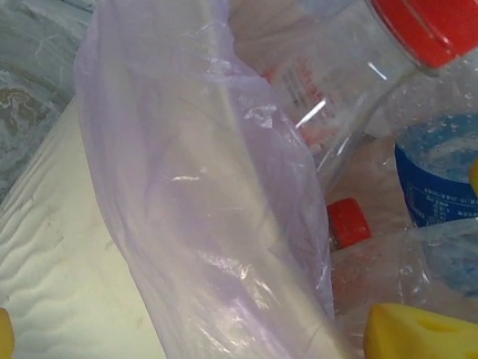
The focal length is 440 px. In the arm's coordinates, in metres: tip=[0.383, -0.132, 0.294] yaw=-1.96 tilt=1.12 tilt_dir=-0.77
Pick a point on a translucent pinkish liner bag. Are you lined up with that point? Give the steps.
Translucent pinkish liner bag: pixel (210, 196)
Spot straight below the gripper: (186, 330)
Offset right in the image ≈ -0.009 m, ignoring height (the point only appears right of the landing spot because of the viewpoint)
Offset up in the image ≈ 0.022 m
Image right, in the arm's axes = (cos(yaw), sin(yaw)) = (cos(-1.96), sin(-1.96)) = (-0.379, -0.925)
Image up, in the arm's axes = (-sin(yaw), cos(yaw)) = (0.925, -0.379)
Move = offset right × image right + offset up × image up = -0.009 × (-0.379, -0.925) + 0.022 × (0.925, -0.379) = (0.024, 0.000) m
Target = tip + move = (0.383, -0.132) + (0.024, 0.000) = (0.407, -0.132) m
Length of the move = √(0.024² + 0.000²) = 0.024 m
Lined up (within 0.02 m)? 0.024 ≥ 0.02, so no
